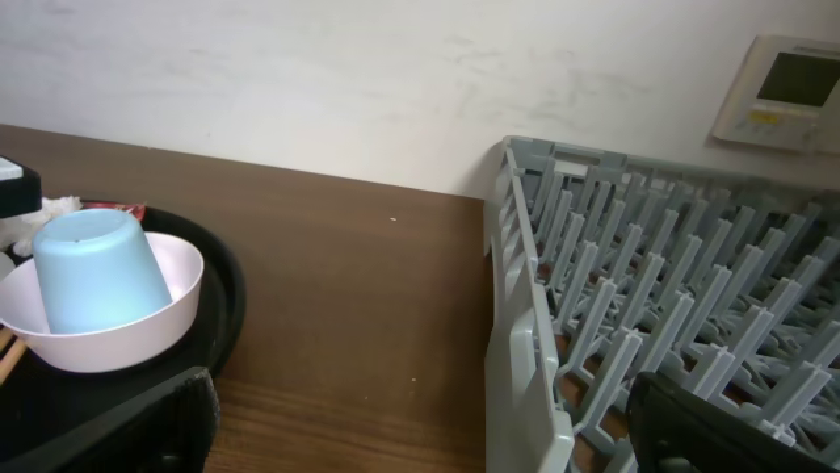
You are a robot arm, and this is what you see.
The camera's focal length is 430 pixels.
If the gripper moves right in the camera's view, relative to the cup near (100, 276) is it heading away from it or toward it?
Away from it
If you read the photo like a line of Hebrew text, does the white bowl near (106, 350) come before or after the middle?
After
